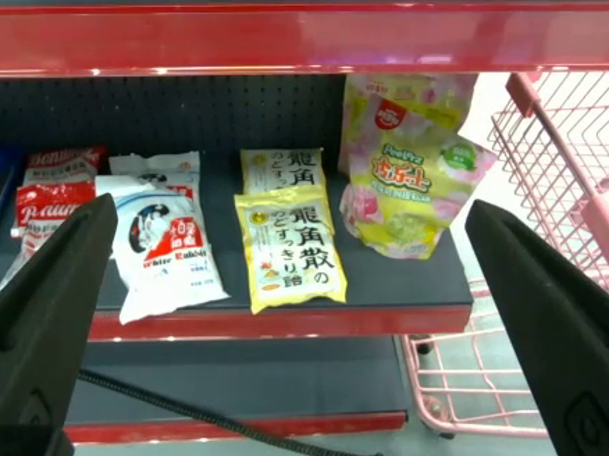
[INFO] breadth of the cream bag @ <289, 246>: 12.4 centimeters.
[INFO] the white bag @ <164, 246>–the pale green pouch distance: 31.8 centimeters.
